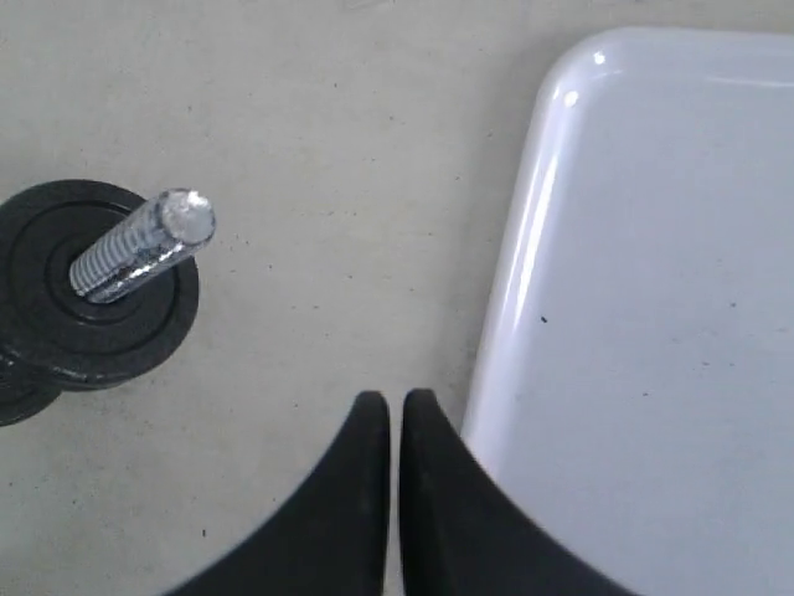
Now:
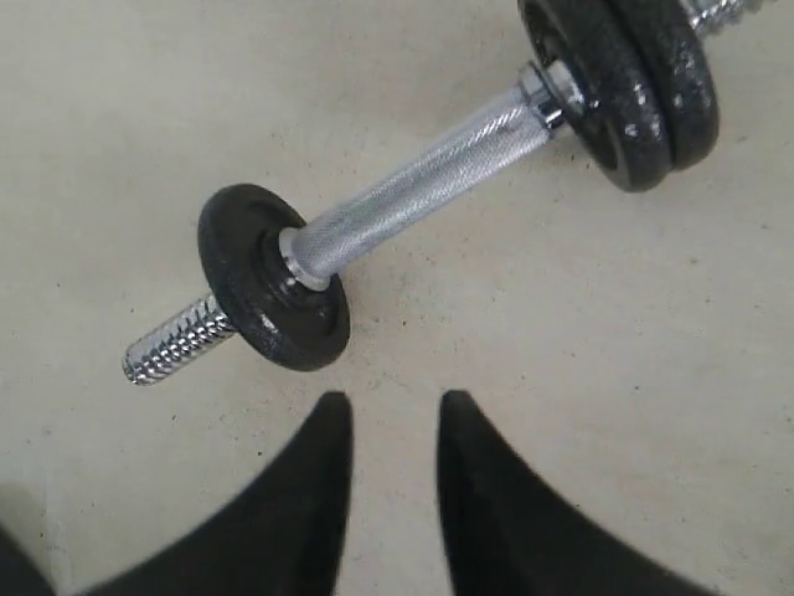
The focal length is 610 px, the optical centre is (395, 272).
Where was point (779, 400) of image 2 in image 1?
hidden
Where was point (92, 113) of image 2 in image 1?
out of view
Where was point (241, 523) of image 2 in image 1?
on the gripper
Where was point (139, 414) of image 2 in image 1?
out of view
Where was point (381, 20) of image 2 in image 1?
[99, 131]
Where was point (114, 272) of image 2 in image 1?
out of view
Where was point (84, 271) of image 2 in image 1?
out of view
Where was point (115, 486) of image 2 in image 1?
out of view
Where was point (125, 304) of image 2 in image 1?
out of view
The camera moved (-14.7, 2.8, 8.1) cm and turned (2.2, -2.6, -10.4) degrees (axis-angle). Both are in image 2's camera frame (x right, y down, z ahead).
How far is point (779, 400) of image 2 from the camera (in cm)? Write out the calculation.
In image 1: hidden, so can't triangulate
Depth: about 22.2 cm
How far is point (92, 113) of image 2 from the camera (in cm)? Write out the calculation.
In image 1: out of view, so can't triangulate
Depth: about 43.9 cm
